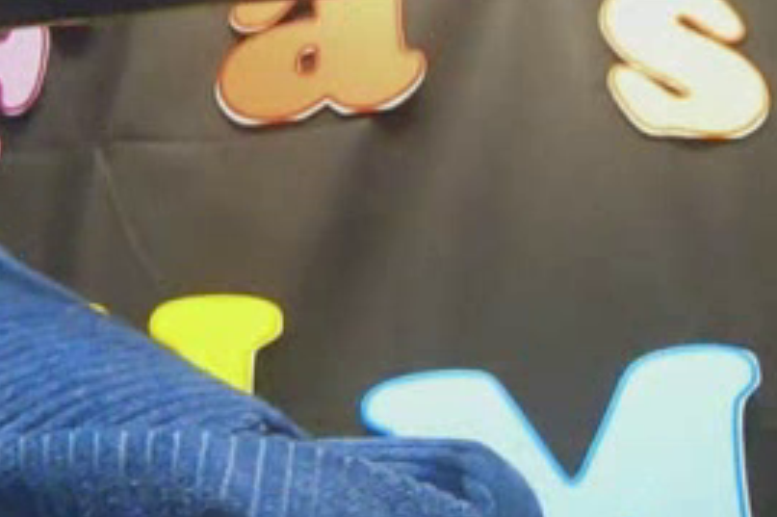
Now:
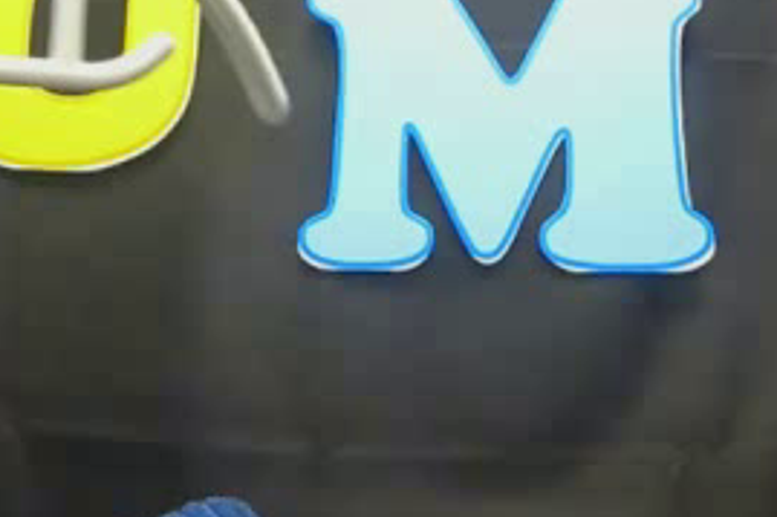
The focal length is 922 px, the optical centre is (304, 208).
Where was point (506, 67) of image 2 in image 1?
[568, 469]
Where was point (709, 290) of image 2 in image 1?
out of view
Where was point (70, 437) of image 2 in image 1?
out of view
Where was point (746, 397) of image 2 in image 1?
out of view
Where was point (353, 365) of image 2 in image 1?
out of view
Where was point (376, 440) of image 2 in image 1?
out of view
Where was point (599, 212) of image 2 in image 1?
out of view
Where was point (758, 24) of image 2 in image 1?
out of view
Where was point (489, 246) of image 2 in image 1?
out of view
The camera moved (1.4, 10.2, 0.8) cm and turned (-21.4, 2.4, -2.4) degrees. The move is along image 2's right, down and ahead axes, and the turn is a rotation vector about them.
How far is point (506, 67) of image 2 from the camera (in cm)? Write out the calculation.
Same point in image 1: (568, 469)
Lens distortion: too large to triangulate
Depth by eye ≈ 76.6 cm
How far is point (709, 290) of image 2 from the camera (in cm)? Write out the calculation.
Same point in image 1: out of view, so can't triangulate
Depth by eye ≈ 72.7 cm
